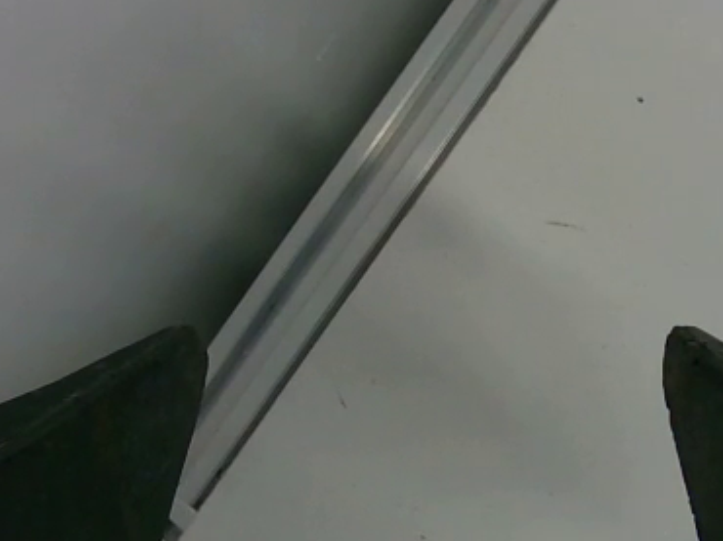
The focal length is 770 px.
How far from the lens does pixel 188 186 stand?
36.6 cm

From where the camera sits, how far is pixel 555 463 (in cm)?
25.9

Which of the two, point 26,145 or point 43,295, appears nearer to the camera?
point 26,145

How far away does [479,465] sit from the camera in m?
0.268

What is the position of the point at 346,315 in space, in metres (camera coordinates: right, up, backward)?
(-0.005, -0.017, -0.295)

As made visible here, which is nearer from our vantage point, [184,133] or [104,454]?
[104,454]

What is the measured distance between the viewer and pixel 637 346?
254 millimetres

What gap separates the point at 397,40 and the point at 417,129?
8.8cm

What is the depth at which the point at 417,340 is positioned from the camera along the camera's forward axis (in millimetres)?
284

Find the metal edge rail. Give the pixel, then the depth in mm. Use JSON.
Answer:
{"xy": [417, 131], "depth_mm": 308}

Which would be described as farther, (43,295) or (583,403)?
(43,295)

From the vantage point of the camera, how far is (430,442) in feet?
0.905

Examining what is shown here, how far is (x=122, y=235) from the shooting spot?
35.5cm

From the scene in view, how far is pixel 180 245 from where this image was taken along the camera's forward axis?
388 millimetres

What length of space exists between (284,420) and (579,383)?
113mm

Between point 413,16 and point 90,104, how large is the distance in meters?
0.160

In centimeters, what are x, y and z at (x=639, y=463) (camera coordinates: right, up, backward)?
(9.4, -6.5, -24.8)

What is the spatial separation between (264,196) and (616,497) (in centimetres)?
23.0
